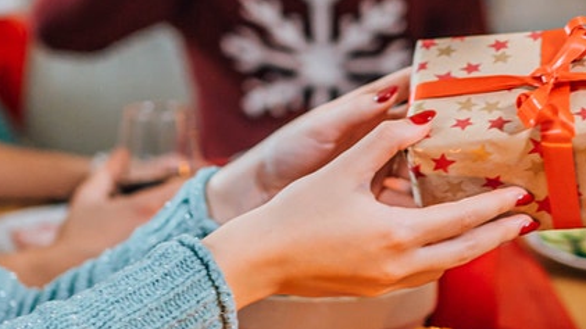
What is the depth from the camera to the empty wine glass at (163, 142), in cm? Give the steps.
Edges: (147, 100), (147, 189)
Physical span across the view ~ 12.5 cm
Span in pixels = 189 - 100 = 89 px
Focal length ~ 1240 px
Distance from the camera = focal length * physical span / span in pixels = 1240 * 12.5 / 89 = 174.2 cm
